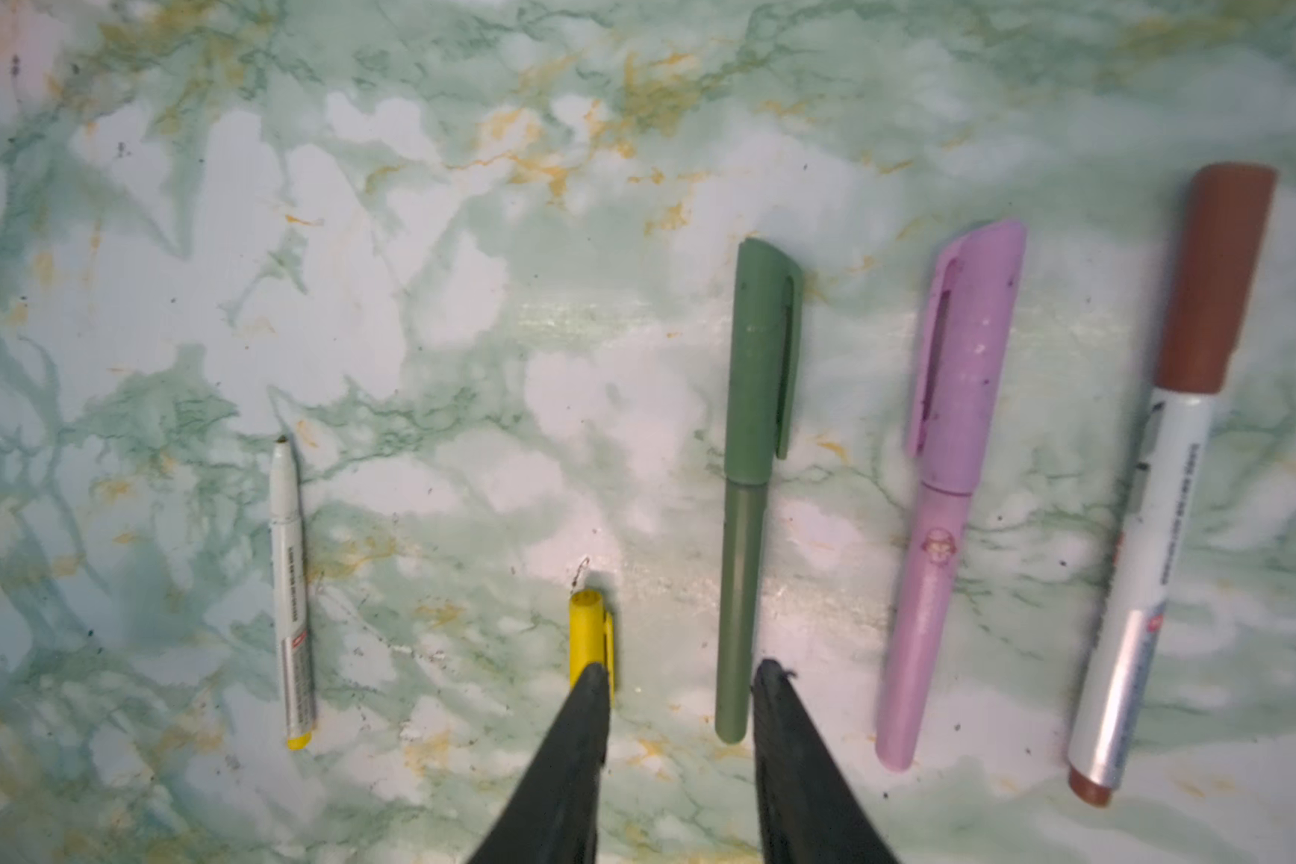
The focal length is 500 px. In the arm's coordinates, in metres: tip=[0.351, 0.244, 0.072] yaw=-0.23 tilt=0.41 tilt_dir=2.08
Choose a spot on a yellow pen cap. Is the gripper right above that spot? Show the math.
Yellow pen cap: at (590, 619)
Spot straight below the gripper: (721, 563)
Gap right in the picture ≈ -0.042 m
Gap up in the picture ≈ -0.024 m
Picture right, in the arm's axes = (cos(yaw), sin(yaw)) = (cos(-0.23), sin(-0.23)) = (0.974, -0.228)
Picture up, in the arm's axes = (-sin(yaw), cos(yaw)) = (0.228, 0.974)
Move = gap right · picture right + gap up · picture up = -0.042 · (0.974, -0.228) + (-0.024) · (0.228, 0.974) = (-0.046, -0.014) m
Target = tip + move = (0.351, 0.244) + (-0.046, -0.014) = (0.305, 0.230) m
Distance to move = √((-0.046)² + (-0.014)²) = 0.048 m
Lined up (within 0.02 m)? 0.048 ≥ 0.02, so no
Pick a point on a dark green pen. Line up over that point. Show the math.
Dark green pen: at (769, 277)
Spot straight below the gripper: (721, 563)
Gap right in the picture ≈ 0.012 m
Gap up in the picture ≈ 0.073 m
Picture right, in the arm's axes = (cos(yaw), sin(yaw)) = (cos(-0.23), sin(-0.23)) = (0.974, -0.228)
Picture up, in the arm's axes = (-sin(yaw), cos(yaw)) = (0.228, 0.974)
Move = gap right · picture right + gap up · picture up = 0.012 · (0.974, -0.228) + 0.073 · (0.228, 0.974) = (0.028, 0.068) m
Target = tip + move = (0.351, 0.244) + (0.028, 0.068) = (0.379, 0.312) m
Distance to move = √(0.028² + 0.068²) = 0.074 m
Lined up to begin with (within 0.02 m)? 0.074 ≥ 0.02, so no
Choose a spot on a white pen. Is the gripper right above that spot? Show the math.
White pen: at (286, 529)
Spot straight below the gripper: (721, 563)
Gap right in the picture ≈ -0.169 m
Gap up in the picture ≈ -0.011 m (as if seen from straight overhead; perspective puts the point's pixel above the landing spot)
Picture right, in the arm's axes = (cos(yaw), sin(yaw)) = (cos(-0.23), sin(-0.23)) = (0.974, -0.228)
Picture up, in the arm's axes = (-sin(yaw), cos(yaw)) = (0.228, 0.974)
Move = gap right · picture right + gap up · picture up = -0.169 · (0.974, -0.228) + (-0.011) · (0.228, 0.974) = (-0.167, 0.028) m
Target = tip + move = (0.351, 0.244) + (-0.167, 0.028) = (0.184, 0.272) m
Distance to move = √((-0.167)² + 0.028²) = 0.169 m
Lined up (within 0.02 m)? 0.169 ≥ 0.02, so no
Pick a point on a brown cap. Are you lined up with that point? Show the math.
Brown cap: at (1232, 190)
Spot straight below the gripper: (721, 563)
Gap right in the picture ≈ 0.099 m
Gap up in the picture ≈ 0.087 m
Picture right, in the arm's axes = (cos(yaw), sin(yaw)) = (cos(-0.23), sin(-0.23)) = (0.974, -0.228)
Picture up, in the arm's axes = (-sin(yaw), cos(yaw)) = (0.228, 0.974)
Move = gap right · picture right + gap up · picture up = 0.099 · (0.974, -0.228) + 0.087 · (0.228, 0.974) = (0.116, 0.062) m
Target = tip + move = (0.351, 0.244) + (0.116, 0.062) = (0.467, 0.306) m
Distance to move = √(0.116² + 0.062²) = 0.132 m
Lined up (within 0.02 m)? 0.132 ≥ 0.02, so no
